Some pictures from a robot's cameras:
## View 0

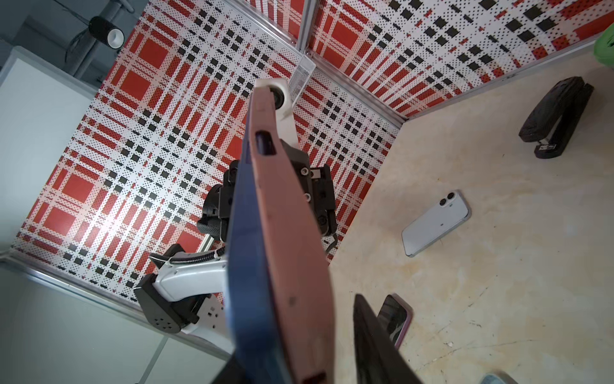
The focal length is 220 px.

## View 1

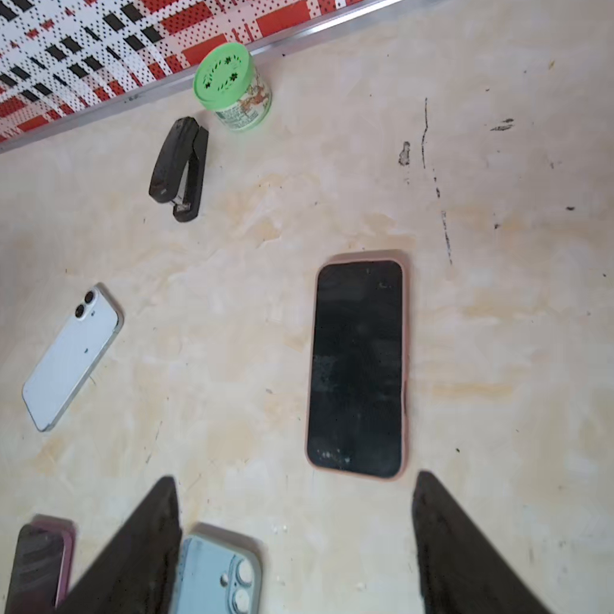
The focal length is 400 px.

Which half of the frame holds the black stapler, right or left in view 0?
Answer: Right.
